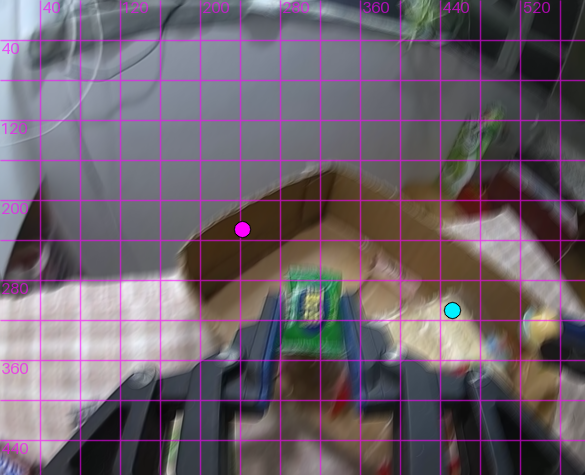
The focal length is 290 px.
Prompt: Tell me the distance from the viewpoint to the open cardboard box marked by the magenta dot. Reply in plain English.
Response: It's 0.200 m away.

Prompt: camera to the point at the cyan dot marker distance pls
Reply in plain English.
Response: Somewhere near 0.175 m.

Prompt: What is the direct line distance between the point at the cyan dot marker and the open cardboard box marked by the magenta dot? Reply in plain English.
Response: Close to 0.161 m.

